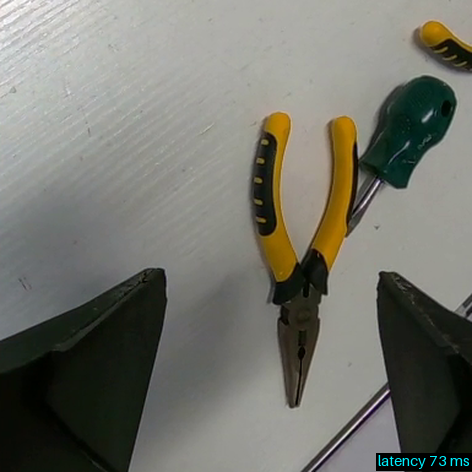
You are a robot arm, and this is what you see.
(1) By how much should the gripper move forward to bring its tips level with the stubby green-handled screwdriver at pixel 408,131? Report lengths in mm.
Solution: 116 millimeters
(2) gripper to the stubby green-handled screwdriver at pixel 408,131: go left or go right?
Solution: right
